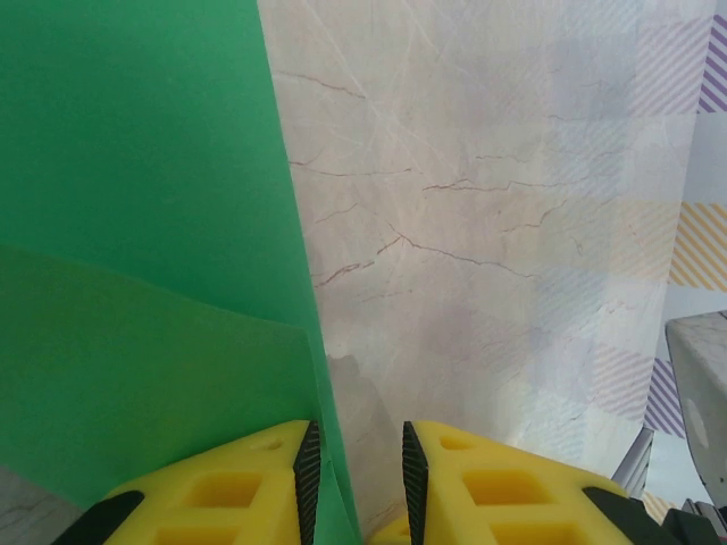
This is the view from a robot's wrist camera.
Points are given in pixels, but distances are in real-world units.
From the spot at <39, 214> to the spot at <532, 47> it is 6.2 inches.
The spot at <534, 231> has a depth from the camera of 7.1 inches.
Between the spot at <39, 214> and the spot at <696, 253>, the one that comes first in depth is the spot at <39, 214>.
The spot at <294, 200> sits 3.5 inches from the camera.
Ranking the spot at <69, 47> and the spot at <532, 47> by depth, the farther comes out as the spot at <532, 47>.
